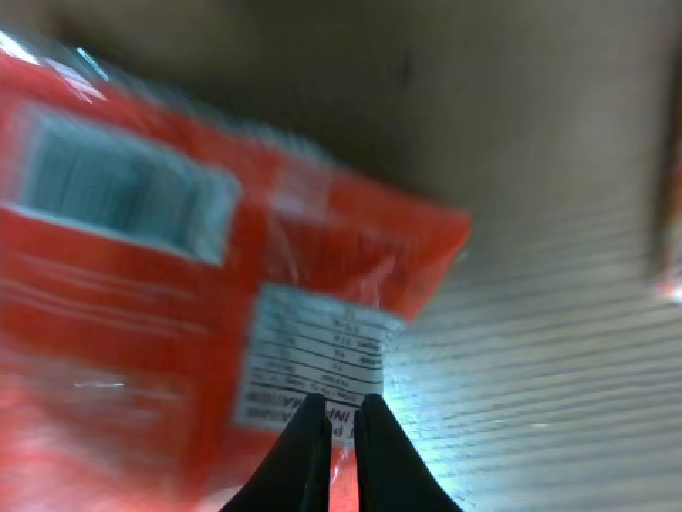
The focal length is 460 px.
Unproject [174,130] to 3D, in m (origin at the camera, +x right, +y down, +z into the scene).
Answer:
(-0.043, -0.032, 0.118)

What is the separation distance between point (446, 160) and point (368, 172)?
0.021 meters

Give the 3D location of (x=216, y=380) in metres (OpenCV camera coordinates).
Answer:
(-0.035, 0.035, 0.129)

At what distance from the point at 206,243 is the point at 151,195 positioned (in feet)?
0.062

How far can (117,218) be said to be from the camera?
12.1cm

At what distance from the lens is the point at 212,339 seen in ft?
0.420

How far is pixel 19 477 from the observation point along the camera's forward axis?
0.434ft

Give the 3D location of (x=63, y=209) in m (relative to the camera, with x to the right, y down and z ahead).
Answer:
(-0.073, -0.012, 0.120)

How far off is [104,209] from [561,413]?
144 millimetres

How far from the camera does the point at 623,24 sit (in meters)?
0.121

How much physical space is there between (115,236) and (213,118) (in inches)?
1.60

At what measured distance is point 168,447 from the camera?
0.131 metres

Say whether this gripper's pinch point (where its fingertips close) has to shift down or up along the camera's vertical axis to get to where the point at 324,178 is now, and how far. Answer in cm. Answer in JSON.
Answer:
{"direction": "up", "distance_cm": 5.4}

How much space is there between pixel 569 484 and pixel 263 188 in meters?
0.130

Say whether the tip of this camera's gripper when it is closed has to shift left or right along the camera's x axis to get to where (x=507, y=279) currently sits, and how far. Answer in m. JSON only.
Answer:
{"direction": "right", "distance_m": 0.049}

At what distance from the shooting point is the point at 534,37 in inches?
4.73

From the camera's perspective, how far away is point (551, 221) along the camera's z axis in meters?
0.129

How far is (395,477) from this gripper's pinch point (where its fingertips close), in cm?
3.5

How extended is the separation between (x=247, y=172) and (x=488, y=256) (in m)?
0.070

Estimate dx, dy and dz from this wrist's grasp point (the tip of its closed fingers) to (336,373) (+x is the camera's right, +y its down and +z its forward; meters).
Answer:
(0.000, -0.001, 0.035)

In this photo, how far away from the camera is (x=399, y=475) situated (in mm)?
62

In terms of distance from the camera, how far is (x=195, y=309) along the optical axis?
127 mm
